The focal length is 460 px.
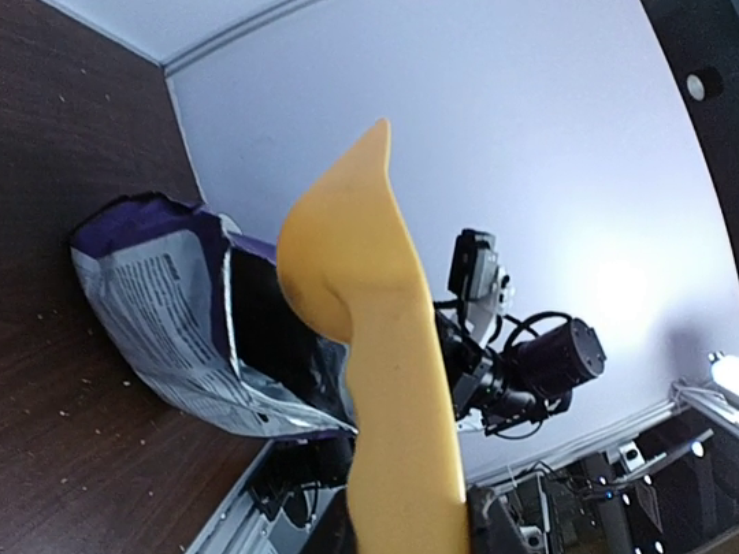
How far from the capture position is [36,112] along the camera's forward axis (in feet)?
1.362

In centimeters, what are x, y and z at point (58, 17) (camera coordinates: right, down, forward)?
(-44.6, -35.7, 47.8)

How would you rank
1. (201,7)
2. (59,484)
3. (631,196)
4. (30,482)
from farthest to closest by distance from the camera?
(631,196), (201,7), (59,484), (30,482)

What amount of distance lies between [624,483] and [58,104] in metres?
1.073

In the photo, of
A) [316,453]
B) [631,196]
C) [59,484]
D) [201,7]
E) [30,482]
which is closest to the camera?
[30,482]

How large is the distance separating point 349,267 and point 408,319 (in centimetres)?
2.5

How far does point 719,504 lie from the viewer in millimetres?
3182

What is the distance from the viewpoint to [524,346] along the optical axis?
384mm

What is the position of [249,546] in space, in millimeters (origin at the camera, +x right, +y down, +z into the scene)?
(-159, 342, 509)

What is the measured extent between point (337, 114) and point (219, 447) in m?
0.601

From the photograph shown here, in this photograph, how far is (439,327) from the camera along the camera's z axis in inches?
13.95

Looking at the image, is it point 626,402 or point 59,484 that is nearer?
point 59,484

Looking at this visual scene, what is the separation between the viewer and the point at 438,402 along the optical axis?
9.4 cm

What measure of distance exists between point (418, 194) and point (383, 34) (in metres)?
0.319

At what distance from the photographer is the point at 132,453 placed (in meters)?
0.407

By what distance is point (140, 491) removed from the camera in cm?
39.1

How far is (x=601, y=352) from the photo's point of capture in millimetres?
370

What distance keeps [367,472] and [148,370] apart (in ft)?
1.180

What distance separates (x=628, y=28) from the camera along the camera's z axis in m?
0.727

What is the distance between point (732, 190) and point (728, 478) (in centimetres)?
281.2

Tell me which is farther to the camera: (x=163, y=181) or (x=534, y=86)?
(x=534, y=86)

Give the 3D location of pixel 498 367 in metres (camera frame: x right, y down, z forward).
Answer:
(0.110, 0.077, 0.377)

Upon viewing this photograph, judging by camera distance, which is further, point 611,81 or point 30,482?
point 611,81
